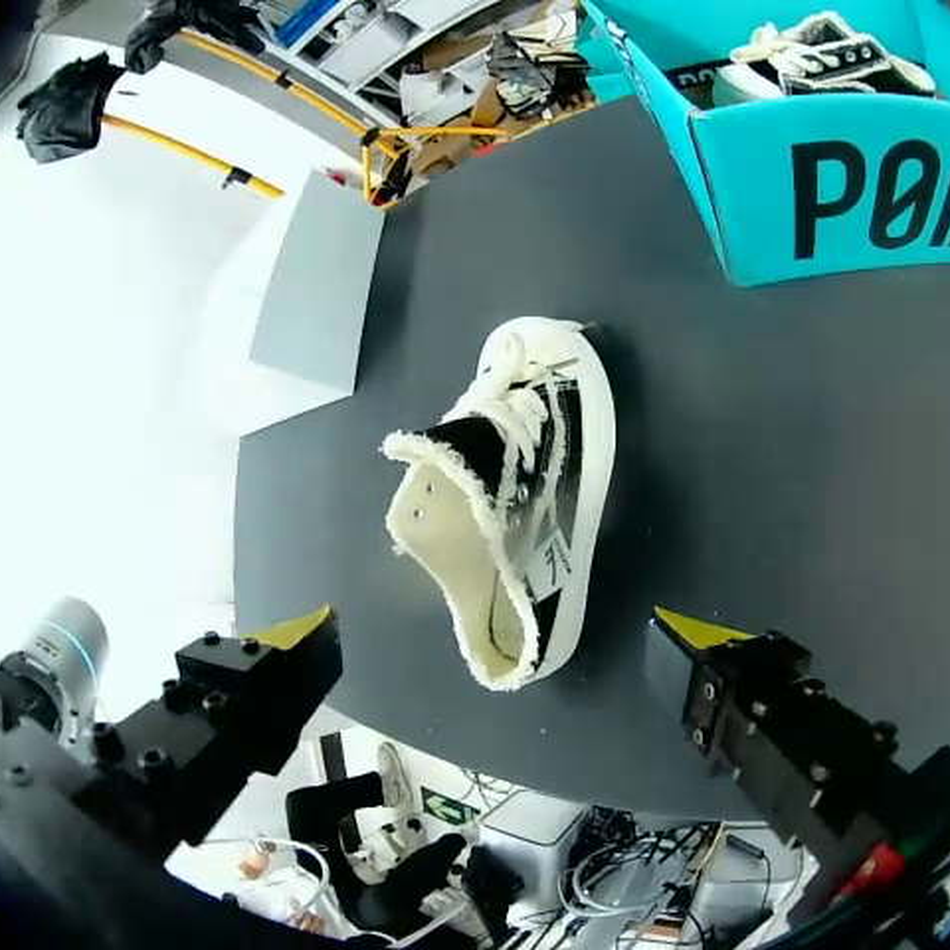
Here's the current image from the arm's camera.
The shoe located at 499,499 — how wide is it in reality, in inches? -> The estimated width of the shoe located at 499,499 is 5.1 in.
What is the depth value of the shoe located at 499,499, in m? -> The shoe located at 499,499 appears at a camera distance of 0.205 m.
